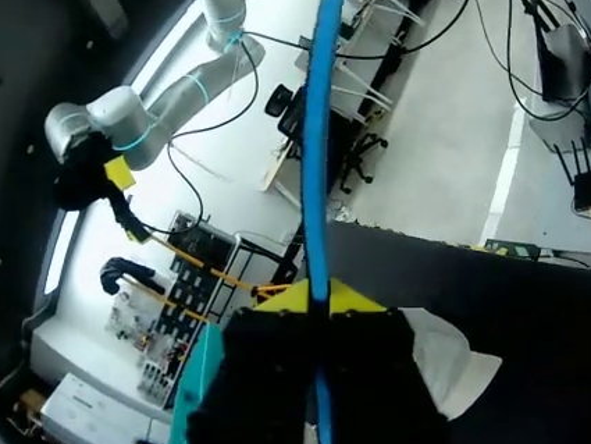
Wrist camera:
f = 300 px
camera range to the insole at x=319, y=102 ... 0.08 m
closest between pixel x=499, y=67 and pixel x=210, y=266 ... pixel x=499, y=67
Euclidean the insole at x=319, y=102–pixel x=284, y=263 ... 3.33 m
